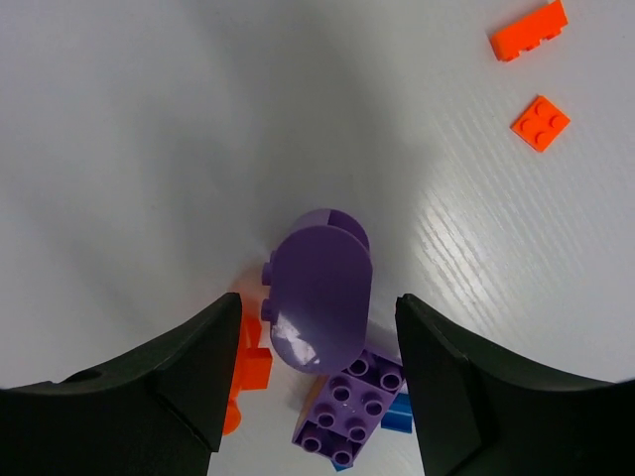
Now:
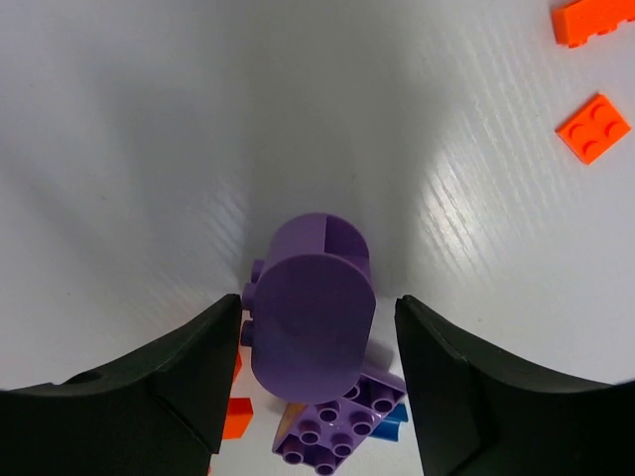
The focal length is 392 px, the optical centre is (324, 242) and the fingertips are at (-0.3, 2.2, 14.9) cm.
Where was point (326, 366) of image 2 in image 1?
[335, 330]
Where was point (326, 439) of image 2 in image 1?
[342, 423]
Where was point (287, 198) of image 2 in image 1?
[297, 198]
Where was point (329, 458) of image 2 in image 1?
[346, 446]
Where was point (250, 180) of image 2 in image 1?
[266, 184]
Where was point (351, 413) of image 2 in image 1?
[362, 393]
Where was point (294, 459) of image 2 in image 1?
[312, 446]
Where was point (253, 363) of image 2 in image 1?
[272, 336]
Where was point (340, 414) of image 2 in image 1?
[352, 392]
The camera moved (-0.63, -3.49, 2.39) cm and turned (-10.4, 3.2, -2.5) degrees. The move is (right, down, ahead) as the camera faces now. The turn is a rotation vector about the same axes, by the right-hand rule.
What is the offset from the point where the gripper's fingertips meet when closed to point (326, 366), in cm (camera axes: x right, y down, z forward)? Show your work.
Same point in image 1: (335, 330)
Lens distortion: small
Corrected for the turn = (335, 330) rotated by (10.4, -3.2, 2.5) degrees = (311, 257)
Parallax in y = 257 - 366 = -109 px
Pixels from centre = 257 - 242 = 15 px
Depth = (focal length * move down - pixels from centre * move ahead) / parallax = (392 * (-3.49) - 15 * 2.39) / (-109) = (-1368.08 - 35.85) / (-109) = -1403.93 / (-109) = 12.9 cm
Right of the camera = (x - centre x) * depth / focal length = (326 - 324) * 12.9 / 392 = 0.1 cm
Down from the camera = (y - centre y) * depth / focal length = (366 - 242) * 12.9 / 392 = 4.1 cm
Offset = (right, down, depth) - fingertips = (0.1, 4.1, 12.9) - (-0.3, 2.2, 14.9) = (0.4, 1.9, -2.0) cm
Between the fingers? maybe
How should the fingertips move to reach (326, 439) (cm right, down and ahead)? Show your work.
Same point in image 1: (342, 423)
Lens distortion: small
Corrected for the turn = (342, 423) rotated by (10.4, -3.2, 2.5) degrees = (314, 343)
Parallax in y = 343 - 439 = -96 px
Pixels from centre = 343 - 242 = 101 px
Depth = (focal length * move down - pixels from centre * move ahead) / parallax = (392 * (-3.49) - 101 * 2.39) / (-96) = (-1368.08 - 241.39) / (-96) = -1609.47 / (-96) = 16.8 cm
Right of the camera = (x - centre x) * depth / focal length = (326 - 324) * 16.8 / 392 = 0.1 cm
Down from the camera = (y - centre y) * depth / focal length = (439 - 242) * 16.8 / 392 = 8.4 cm
Offset = (right, down, depth) - fingertips = (0.1, 8.4, 16.8) - (-0.3, 2.2, 14.9) = (0.4, 6.2, 1.9) cm
Between the fingers? no
